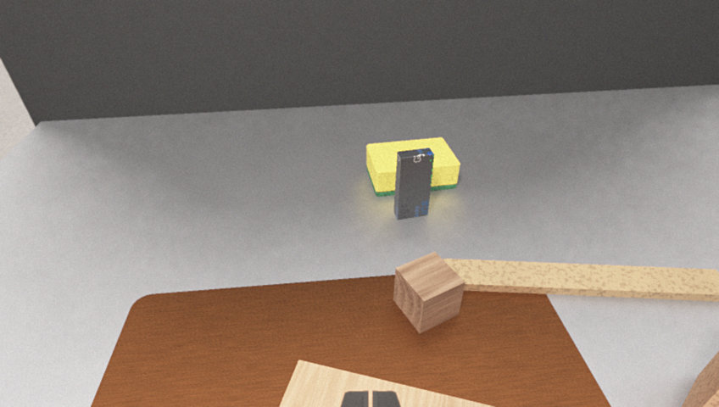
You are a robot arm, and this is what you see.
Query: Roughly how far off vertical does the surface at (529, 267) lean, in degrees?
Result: 90
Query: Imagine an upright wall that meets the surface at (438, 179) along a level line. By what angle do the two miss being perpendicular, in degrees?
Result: 90
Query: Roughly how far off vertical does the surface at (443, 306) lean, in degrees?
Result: 0
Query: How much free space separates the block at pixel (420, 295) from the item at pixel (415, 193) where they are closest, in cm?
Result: 9
